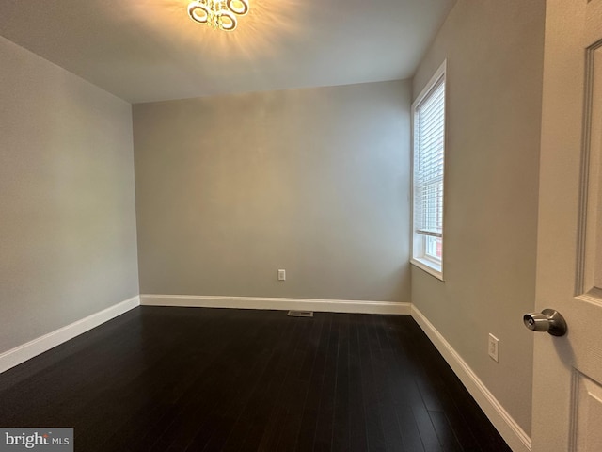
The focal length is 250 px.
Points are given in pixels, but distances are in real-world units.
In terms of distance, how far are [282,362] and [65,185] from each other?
8.60 ft

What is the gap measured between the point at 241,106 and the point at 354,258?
224cm

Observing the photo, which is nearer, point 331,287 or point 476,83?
point 476,83

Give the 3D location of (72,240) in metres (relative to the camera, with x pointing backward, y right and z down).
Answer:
(-2.54, -2.27, 0.15)

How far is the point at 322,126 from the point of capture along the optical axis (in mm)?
2916

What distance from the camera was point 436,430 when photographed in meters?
1.37

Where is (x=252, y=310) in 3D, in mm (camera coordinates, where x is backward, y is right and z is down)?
(-3102, -590, 1025)

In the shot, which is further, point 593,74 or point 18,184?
point 18,184

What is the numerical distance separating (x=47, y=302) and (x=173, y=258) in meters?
1.19

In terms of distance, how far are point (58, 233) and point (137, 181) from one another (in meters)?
1.08

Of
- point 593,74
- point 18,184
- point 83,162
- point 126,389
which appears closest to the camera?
point 593,74

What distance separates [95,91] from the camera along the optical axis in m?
2.77

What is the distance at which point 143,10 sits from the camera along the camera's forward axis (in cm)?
175

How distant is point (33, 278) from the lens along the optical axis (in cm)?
219

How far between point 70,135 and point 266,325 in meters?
2.72

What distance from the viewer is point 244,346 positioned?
227 centimetres

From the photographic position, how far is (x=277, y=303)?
10.1 feet

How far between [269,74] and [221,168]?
1174 millimetres

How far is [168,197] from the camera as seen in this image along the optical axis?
3221 millimetres

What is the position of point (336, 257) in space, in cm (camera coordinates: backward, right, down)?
(-299, 41, 37)

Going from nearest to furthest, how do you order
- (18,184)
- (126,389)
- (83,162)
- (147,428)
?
1. (147,428)
2. (126,389)
3. (18,184)
4. (83,162)

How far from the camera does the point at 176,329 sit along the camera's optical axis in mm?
2639

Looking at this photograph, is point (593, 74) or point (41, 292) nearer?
point (593, 74)
